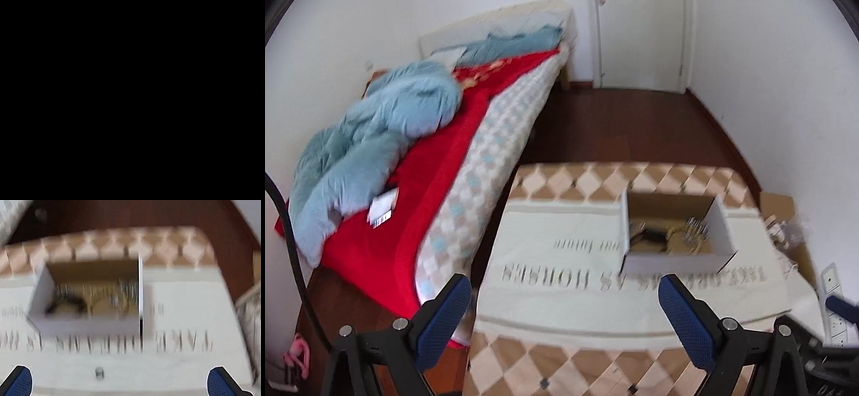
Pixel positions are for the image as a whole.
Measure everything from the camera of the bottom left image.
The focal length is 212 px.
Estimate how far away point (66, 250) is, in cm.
48.5
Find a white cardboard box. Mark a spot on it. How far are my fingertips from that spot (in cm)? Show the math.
Where the fingertips would meet: pixel (121, 365), depth ~ 12.9 cm
White cardboard box: pixel (86, 328), depth ~ 32.3 cm
Ahead = object depth - fingertip depth = 32.3 - 12.9 = 19.4 cm
Right of the fingertips ~ -5.2 cm
Down from the fingertips ~ -0.4 cm
Total distance = sqrt(ahead**2 + right**2 + down**2) = sqrt(19.4**2 + (-5.2)**2 + (-0.4)**2) = 20.1 cm
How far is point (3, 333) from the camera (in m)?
0.376
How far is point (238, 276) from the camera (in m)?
0.960
